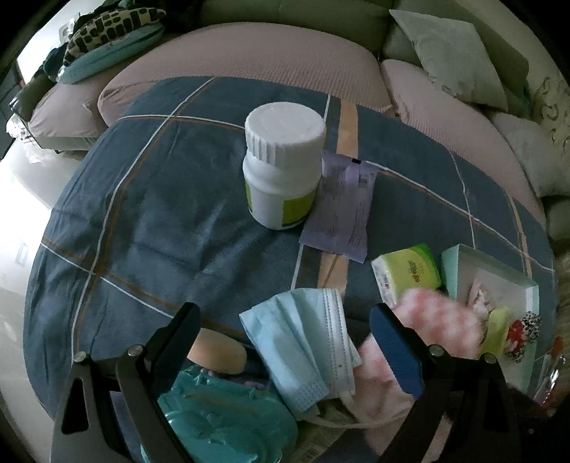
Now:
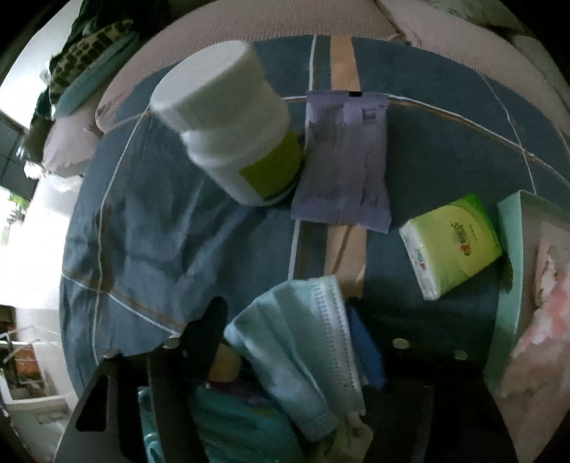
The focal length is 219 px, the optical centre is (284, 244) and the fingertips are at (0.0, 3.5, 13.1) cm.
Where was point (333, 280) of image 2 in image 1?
[337, 290]
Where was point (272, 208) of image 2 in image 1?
[282, 232]
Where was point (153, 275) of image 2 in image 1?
[166, 268]
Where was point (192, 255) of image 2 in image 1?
[211, 257]
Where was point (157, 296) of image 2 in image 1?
[167, 287]
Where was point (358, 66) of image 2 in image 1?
[358, 137]
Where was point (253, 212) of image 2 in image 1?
[268, 232]
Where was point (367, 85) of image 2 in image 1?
[362, 154]
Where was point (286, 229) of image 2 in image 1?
[293, 250]
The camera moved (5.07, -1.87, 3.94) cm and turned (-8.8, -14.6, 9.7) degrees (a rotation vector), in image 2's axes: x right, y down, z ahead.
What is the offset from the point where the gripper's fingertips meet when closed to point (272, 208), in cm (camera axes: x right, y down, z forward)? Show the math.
Match in image 1: (282, 232)
Lens distortion: small
With the camera's turn undone = (282, 232) rotated by (8.8, 14.6, -9.7) degrees = (334, 192)
Parallax in x = 334 - 272 = 62 px
Pixels from centre = 334 - 284 = 50 px
Depth = (focal length · move right - pixels from centre · move ahead) / parallax = (219 · 5.07 - 50 · 3.94) / 62 = (1110.33 - 197) / 62 = 913.33 / 62 = 14.7 cm
Right of the camera = (x - centre x) · depth / focal length = (272 - 284) · 14.7 / 219 = -0.8 cm
Down from the camera = (y - centre y) · depth / focal length = (208 - 244) · 14.7 / 219 = -2.4 cm
Offset = (right, down, depth) - fingertips = (-0.8, -2.4, 14.7) - (0.0, 3.5, 13.1) = (-0.8, -5.9, 1.6) cm
Between the fingers? no
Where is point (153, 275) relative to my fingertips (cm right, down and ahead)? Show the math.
Match in image 1: (166, 268)
Lens distortion: too large to triangulate
Depth ≈ 15.0 cm
Right of the camera ≈ -10.4 cm
Down from the camera ≈ 2.5 cm
Offset = (right, down, depth) - fingertips = (-10.4, 2.5, 15.0) - (0.0, 3.5, 13.1) = (-10.4, -1.0, 1.9) cm
Between the fingers? no
